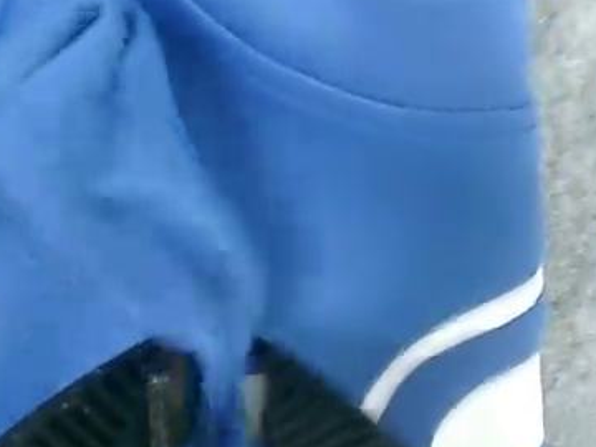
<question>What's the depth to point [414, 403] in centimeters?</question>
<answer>13.8 cm</answer>
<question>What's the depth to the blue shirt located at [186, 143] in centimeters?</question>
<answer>11.8 cm</answer>
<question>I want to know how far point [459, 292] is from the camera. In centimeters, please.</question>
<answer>13.2 cm</answer>
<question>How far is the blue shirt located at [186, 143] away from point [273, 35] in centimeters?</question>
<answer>2.2 cm</answer>
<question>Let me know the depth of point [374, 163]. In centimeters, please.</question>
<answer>12.1 cm</answer>
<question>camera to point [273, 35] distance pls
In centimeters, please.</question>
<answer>11.2 cm</answer>
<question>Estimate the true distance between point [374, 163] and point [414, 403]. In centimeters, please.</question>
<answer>4.6 cm</answer>
